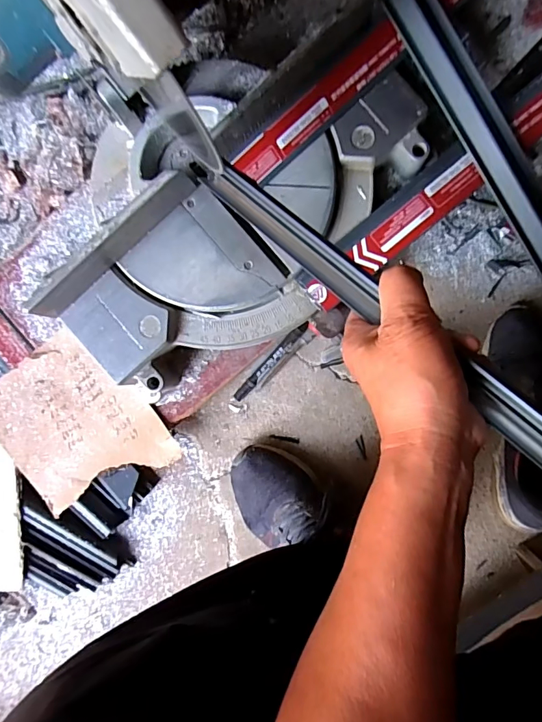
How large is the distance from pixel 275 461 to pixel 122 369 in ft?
0.754

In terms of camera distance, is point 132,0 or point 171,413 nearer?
point 132,0

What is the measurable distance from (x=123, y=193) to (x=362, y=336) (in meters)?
0.366

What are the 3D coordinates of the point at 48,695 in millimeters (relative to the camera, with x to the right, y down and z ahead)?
(-124, 187, 259)

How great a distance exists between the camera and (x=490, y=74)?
1.905 feet

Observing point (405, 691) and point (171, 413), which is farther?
point (171, 413)

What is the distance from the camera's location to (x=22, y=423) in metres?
0.621

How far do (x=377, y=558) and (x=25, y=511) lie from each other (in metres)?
0.555

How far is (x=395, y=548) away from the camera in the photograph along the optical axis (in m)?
0.252

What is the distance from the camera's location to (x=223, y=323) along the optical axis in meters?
0.559

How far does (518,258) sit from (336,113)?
0.314m

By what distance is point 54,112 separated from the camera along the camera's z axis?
1.926 ft

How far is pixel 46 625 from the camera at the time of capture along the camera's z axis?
67.0 cm

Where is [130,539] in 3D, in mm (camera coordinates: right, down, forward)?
(-200, 255, 661)

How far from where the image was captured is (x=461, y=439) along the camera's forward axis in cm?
27.0

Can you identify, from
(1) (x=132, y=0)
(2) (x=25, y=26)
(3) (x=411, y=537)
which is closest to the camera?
(1) (x=132, y=0)

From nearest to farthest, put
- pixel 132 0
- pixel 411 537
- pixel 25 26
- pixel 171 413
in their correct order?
pixel 132 0 < pixel 411 537 < pixel 25 26 < pixel 171 413

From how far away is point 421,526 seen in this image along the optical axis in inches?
9.95

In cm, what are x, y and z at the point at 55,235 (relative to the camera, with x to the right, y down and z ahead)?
(-28.8, -16.8, 62.0)

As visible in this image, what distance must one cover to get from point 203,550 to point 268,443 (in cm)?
18.3

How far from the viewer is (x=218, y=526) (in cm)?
65.9

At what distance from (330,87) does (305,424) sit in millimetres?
412
